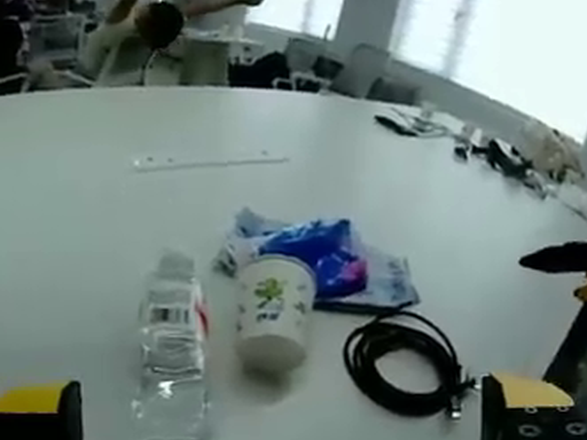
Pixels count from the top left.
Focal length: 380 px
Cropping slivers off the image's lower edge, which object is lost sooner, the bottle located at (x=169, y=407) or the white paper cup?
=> the bottle
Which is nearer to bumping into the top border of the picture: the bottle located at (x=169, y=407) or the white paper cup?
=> the white paper cup
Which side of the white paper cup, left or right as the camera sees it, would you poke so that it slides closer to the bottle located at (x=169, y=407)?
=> right
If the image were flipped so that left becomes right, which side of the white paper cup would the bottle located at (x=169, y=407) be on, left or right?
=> right
